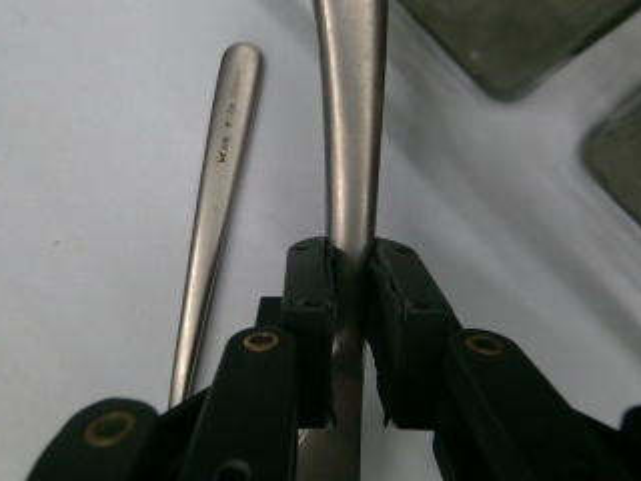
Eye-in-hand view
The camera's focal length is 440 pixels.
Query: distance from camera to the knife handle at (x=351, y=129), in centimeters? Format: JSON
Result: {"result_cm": 8.4}
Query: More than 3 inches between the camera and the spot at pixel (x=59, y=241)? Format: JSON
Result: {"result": true}
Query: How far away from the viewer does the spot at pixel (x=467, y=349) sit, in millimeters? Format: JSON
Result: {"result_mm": 67}
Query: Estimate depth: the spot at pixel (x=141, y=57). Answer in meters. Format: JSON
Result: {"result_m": 0.135}
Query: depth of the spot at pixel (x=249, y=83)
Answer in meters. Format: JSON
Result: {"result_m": 0.132}
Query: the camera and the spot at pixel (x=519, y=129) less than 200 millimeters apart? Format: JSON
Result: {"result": true}
